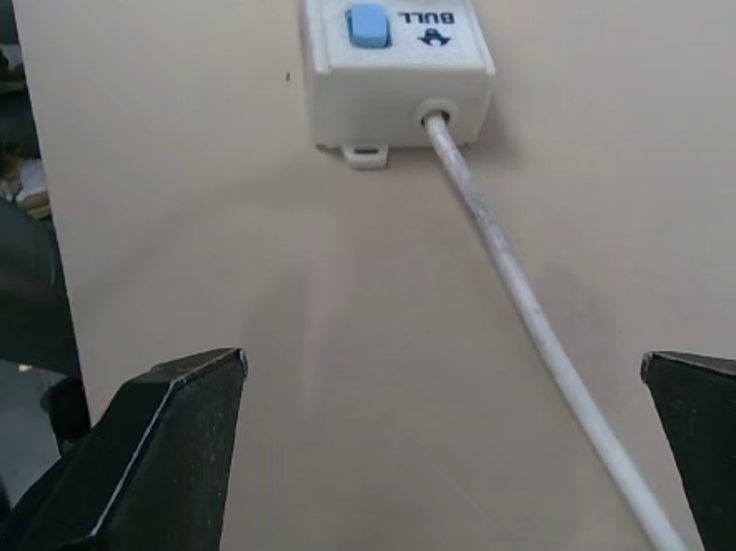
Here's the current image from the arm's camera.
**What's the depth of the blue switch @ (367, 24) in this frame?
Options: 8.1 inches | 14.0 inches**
8.1 inches

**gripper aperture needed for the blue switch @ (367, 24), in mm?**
14 millimeters.

